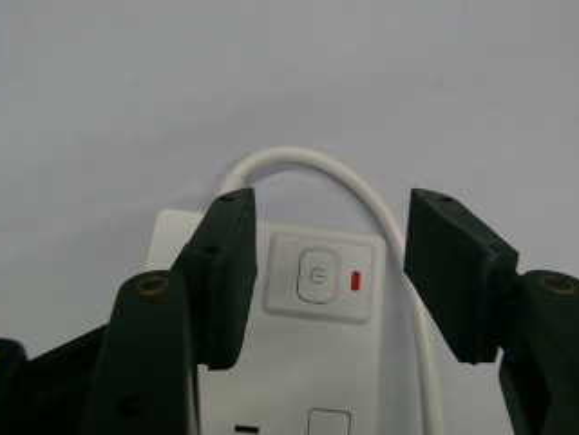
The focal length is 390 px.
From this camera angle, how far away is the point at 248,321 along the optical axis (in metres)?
0.136

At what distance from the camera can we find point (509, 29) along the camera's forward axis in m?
0.209

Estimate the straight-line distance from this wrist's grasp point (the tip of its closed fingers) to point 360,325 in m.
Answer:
0.041

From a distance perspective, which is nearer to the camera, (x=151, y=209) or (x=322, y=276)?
(x=322, y=276)

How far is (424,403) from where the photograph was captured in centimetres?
13.6

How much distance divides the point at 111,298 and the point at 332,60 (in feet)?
0.492

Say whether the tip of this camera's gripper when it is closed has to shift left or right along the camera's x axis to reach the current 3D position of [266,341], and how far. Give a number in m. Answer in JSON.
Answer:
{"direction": "left", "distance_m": 0.022}

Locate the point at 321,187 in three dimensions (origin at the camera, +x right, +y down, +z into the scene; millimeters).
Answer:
(14, -13, 177)

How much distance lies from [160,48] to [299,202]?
10.3 centimetres

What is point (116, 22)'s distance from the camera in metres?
0.196

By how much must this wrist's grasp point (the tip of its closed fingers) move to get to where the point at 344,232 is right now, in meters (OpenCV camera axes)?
(0.006, -0.002, 0.034)

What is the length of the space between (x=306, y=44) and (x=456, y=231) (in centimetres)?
15.0

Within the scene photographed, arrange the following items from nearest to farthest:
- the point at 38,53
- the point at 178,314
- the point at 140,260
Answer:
1. the point at 178,314
2. the point at 140,260
3. the point at 38,53

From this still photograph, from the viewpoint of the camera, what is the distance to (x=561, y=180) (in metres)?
0.186

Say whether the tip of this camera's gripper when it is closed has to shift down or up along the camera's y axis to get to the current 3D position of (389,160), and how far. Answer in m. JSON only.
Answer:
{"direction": "up", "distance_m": 0.035}

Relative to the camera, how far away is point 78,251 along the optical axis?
16.5 centimetres

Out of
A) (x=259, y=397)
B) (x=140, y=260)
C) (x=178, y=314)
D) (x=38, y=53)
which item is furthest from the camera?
(x=38, y=53)

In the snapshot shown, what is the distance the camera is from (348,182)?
0.571 feet

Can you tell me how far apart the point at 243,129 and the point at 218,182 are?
28 mm

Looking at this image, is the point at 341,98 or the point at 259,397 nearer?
the point at 259,397

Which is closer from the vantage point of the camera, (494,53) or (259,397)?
(259,397)

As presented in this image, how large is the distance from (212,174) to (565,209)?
16.8cm

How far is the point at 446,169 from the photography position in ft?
0.605

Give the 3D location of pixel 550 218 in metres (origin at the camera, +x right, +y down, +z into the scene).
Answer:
(0.124, 0.000, 0.181)

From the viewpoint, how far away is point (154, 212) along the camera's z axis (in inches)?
6.74

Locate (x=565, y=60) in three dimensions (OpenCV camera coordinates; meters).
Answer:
(0.150, -0.085, 0.206)

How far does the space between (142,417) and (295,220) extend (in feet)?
0.423
